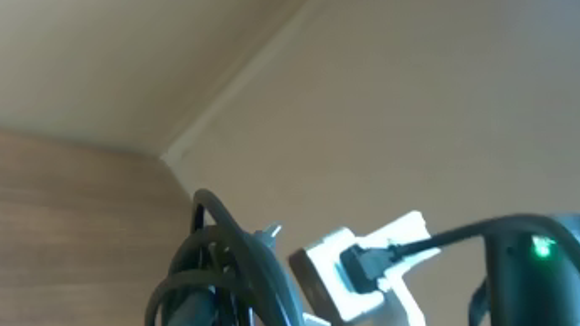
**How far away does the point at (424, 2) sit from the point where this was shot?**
Roughly 84.6 centimetres

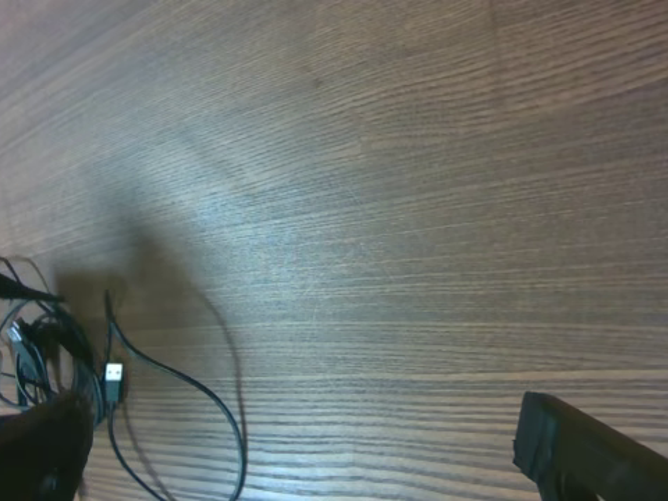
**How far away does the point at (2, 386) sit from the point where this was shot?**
Roughly 43.3 centimetres

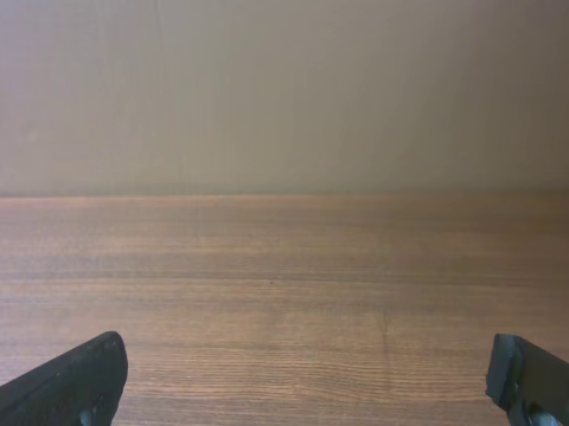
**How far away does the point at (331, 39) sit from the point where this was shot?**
Roughly 54.1 centimetres

